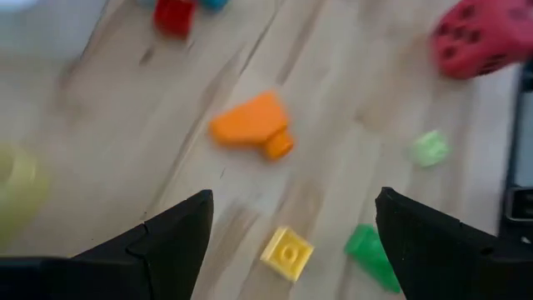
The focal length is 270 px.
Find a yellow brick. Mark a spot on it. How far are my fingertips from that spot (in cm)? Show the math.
Where the fingertips would meet: at (293, 199), depth ≈ 11.0 cm
Yellow brick: at (287, 252), depth ≈ 23.0 cm
Forward = object depth - fingertip depth = 23.0 - 11.0 = 12.0 cm
Right of the fingertips ≈ 0.6 cm
Down from the fingertips ≈ 6.6 cm
Total distance = √(forward² + right² + down²) = √(12.0² + 0.6² + 6.6²) = 13.7 cm
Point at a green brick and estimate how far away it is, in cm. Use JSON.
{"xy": [372, 253], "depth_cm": 24.4}
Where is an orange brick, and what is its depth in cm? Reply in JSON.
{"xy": [251, 127], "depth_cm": 23.3}
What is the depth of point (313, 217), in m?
0.264
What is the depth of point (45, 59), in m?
0.224
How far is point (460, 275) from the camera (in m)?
0.064
